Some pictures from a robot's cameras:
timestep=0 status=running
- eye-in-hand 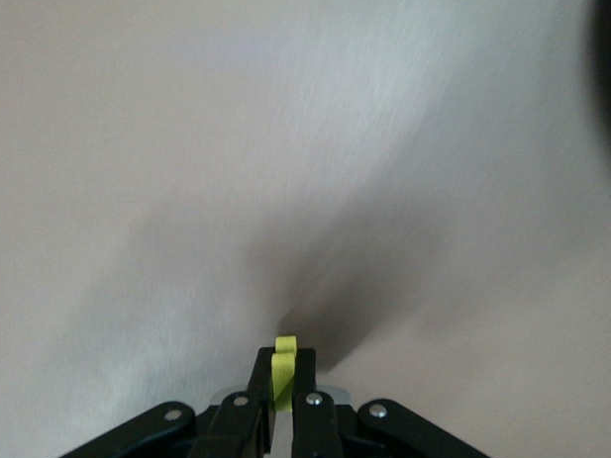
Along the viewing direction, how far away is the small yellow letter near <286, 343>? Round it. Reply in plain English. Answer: The small yellow letter near <286, 343> sits 6 inches from the camera.
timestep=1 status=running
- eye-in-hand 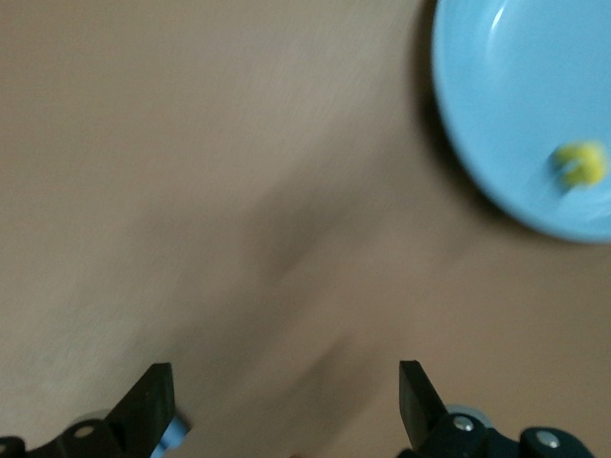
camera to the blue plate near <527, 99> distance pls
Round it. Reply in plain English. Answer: From the lens, the blue plate near <527, 99> is about 8 inches away.
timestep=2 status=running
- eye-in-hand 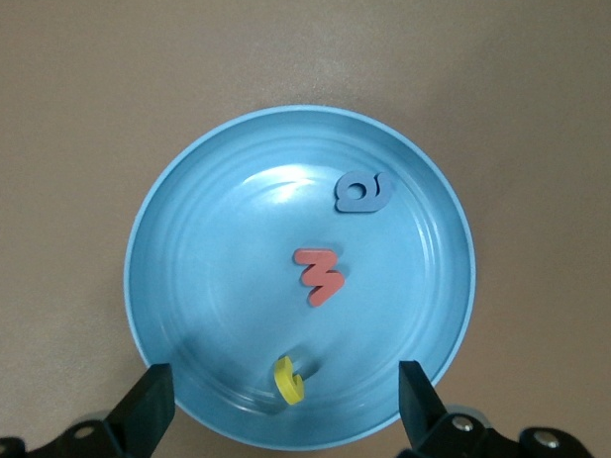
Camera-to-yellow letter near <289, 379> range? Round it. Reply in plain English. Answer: The camera sees the yellow letter near <289, 379> at a depth of 9 inches.
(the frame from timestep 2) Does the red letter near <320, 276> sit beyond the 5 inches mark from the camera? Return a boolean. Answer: true
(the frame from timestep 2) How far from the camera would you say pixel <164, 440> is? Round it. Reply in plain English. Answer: The camera depth at pixel <164, 440> is 10 inches.
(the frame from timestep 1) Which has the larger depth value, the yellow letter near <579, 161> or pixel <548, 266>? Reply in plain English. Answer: Out of the yellow letter near <579, 161> and pixel <548, 266>, the one further from the camera is pixel <548, 266>.
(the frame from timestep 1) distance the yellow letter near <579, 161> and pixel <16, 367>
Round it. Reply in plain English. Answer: The distance from the yellow letter near <579, 161> to pixel <16, 367> is 13 inches.
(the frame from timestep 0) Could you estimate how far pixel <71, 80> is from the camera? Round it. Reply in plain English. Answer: The distance from the camera to pixel <71, 80> is 6 inches.
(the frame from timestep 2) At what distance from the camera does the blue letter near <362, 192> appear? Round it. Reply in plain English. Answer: The range from the camera to the blue letter near <362, 192> is 9 inches.
